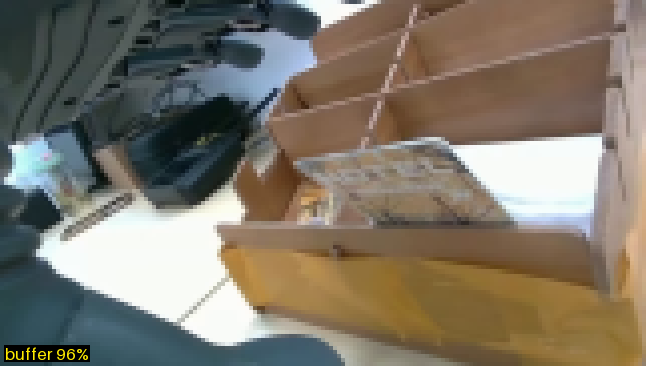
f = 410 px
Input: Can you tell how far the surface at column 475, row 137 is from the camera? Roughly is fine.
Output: 20 centimeters.
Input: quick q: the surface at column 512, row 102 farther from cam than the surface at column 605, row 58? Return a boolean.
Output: True
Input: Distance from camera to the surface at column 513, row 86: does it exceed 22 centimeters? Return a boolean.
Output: False
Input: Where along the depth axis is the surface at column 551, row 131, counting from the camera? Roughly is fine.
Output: 17 centimeters.
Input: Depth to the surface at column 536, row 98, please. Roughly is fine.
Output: 17 centimeters.
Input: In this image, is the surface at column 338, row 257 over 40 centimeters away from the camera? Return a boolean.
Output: False
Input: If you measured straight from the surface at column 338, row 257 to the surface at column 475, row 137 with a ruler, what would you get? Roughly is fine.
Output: 9 centimeters.
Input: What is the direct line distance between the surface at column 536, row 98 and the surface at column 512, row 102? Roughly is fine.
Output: 1 centimeter.
